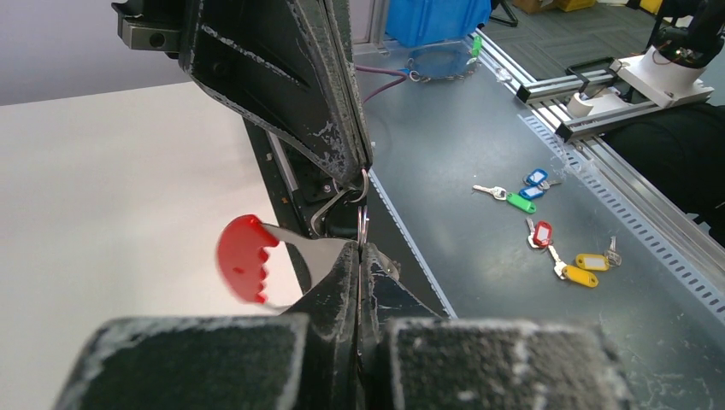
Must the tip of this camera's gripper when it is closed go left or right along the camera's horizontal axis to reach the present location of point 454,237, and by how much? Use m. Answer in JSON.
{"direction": "right", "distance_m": 0.128}

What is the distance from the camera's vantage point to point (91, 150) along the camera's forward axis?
0.540 m

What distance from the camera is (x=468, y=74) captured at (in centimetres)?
77.9

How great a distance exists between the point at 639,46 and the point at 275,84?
361.2 cm

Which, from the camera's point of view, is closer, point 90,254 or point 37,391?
point 37,391

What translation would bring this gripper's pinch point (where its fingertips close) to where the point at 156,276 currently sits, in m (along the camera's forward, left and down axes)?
(0.286, 0.247, 0.066)

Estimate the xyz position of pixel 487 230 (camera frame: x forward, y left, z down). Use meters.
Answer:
(0.529, -0.178, 0.035)

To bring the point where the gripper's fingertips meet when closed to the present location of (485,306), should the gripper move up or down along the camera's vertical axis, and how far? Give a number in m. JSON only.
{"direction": "down", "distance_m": 0.107}

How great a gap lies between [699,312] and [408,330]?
2.119 feet

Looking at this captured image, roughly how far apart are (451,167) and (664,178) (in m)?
0.427

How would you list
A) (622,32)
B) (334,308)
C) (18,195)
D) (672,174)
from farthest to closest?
(622,32), (672,174), (18,195), (334,308)

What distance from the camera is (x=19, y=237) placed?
446 millimetres

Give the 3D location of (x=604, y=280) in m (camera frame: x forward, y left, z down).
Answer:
(0.498, -0.329, 0.102)

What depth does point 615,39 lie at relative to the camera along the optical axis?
2816 millimetres

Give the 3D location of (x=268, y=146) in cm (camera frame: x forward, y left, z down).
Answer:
(59.0, 15.4, -9.6)

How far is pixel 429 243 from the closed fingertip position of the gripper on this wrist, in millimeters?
367

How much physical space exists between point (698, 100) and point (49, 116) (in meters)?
1.217

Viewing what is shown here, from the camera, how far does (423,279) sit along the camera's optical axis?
0.467 meters

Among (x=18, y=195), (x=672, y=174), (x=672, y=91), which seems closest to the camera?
(x=18, y=195)

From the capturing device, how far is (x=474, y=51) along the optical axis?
32.58 inches

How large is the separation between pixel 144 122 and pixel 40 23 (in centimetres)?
21.4

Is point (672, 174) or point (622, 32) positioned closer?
point (672, 174)

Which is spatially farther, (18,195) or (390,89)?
(390,89)

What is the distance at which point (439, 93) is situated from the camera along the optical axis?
726mm

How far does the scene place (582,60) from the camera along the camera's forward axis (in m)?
2.550

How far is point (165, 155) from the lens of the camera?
0.553 m

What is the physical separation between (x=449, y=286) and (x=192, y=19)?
41.0 centimetres
